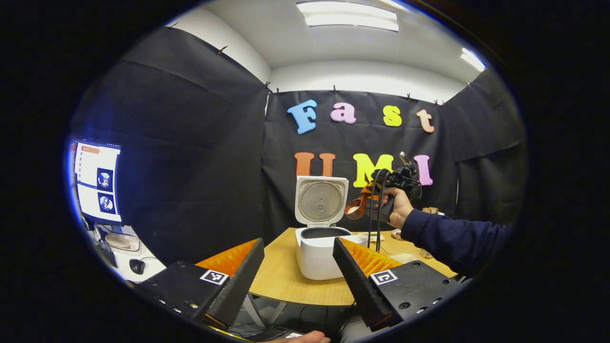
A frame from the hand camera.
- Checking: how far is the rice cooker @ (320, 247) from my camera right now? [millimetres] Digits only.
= 341
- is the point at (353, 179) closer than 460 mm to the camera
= no
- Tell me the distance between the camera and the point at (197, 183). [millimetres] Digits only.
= 630
